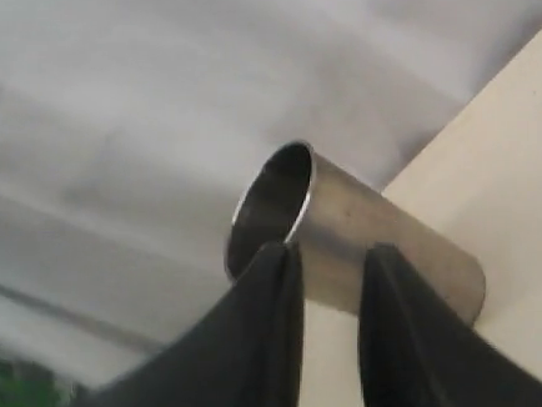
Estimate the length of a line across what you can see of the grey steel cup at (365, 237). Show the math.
Actual span ≈ 15.8 cm
Edge pixels: (240, 203), (481, 270)
Span in the image = sqrt((481 - 240)^2 + (270 - 203)^2) = 250 px
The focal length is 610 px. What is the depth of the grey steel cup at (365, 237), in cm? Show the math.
Distance = focal length * actual span / span in the image = 610 * 15.8 / 250 = 38.6 cm
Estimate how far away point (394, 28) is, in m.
0.463
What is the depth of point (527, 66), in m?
0.469
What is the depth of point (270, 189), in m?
0.393
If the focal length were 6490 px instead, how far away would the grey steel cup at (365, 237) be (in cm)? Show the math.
Distance = focal length * actual span / span in the image = 6490 * 15.8 / 250 = 410.2 cm
